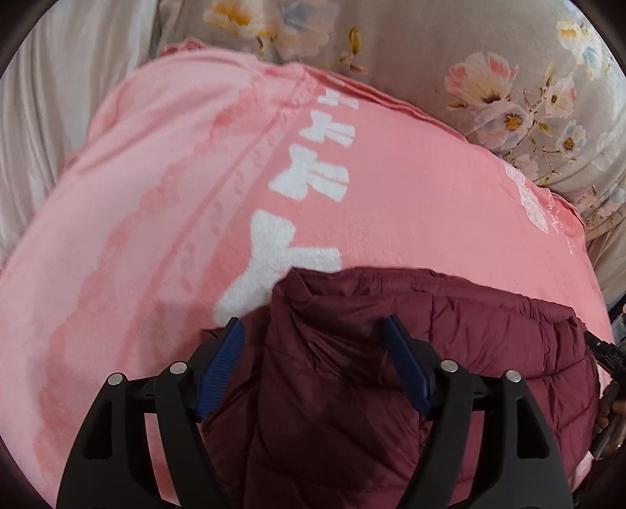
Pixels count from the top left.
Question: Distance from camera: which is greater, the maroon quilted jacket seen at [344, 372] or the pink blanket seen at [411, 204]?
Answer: The pink blanket, it's more distant.

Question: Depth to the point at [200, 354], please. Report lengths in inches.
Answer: Maybe 3.2 inches.

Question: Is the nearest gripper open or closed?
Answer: Open.

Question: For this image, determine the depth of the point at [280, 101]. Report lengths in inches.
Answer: It's about 14.3 inches away.

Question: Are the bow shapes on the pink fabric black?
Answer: No, they're white.

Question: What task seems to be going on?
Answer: Handling or folding a puffy garment.

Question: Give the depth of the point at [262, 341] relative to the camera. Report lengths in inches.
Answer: The camera is 6.2 inches from the point at [262, 341].

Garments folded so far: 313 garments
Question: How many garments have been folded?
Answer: 313 garments

